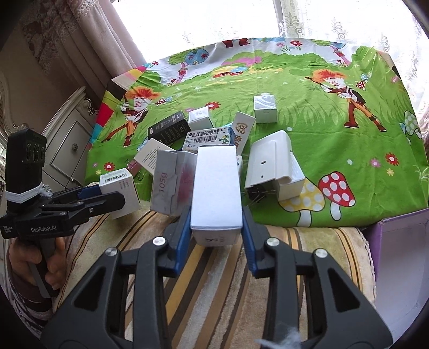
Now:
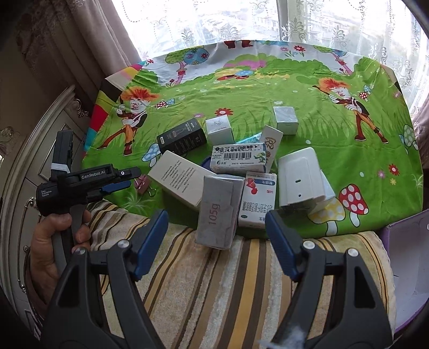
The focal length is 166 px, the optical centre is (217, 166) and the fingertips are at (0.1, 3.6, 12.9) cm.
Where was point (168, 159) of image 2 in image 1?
[150, 145]
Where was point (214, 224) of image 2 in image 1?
[162, 192]
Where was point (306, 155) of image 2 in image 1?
[276, 137]
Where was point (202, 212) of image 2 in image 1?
[155, 181]
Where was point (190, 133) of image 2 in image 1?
[174, 123]
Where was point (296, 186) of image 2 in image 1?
[260, 168]
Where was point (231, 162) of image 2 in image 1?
[199, 145]
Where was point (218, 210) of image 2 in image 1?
[166, 178]
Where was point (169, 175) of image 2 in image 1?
[148, 158]
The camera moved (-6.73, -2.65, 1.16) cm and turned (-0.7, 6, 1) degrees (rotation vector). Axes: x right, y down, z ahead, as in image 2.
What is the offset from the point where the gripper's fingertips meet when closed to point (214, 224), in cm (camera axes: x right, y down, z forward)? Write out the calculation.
Same point in image 1: (162, 192)
Lens distortion: small
Corrected for the turn = (162, 192) rotated by (0.7, -6, -1) degrees = (143, 192)
Shift in x = 143 − 214 = -71 px
Pixels from centre = 143 − 217 = -74 px
Depth = (focal length × move right − pixels from centre × move ahead) ÷ shift = (166 × (-6.73) − (-74) × 1.16) ÷ (-71) = (-1117.18 − (-85.84)) ÷ (-71) = -1031.34 ÷ (-71) = 14.5 cm
Right of the camera ≈ -0.3 cm
Down from the camera ≈ 5.3 cm
From the fingertips = (right, down, depth) − fingertips = (-0.3, 5.3, 14.5) − (0.1, 3.6, 12.9) = (-0.4, 1.7, 1.6) cm
Between the fingers? no
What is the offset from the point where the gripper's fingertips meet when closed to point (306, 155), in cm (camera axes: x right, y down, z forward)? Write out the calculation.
Same point in image 1: (276, 137)
Lens distortion: too large to triangulate
Depth ≈ 20.6 cm
Right of the camera ≈ 12.5 cm
Down from the camera ≈ -1.6 cm
From the fingertips = (right, down, depth) − fingertips = (12.5, -1.6, 20.6) − (0.1, 3.6, 12.9) = (12.4, -5.2, 7.7) cm
Between the fingers? no
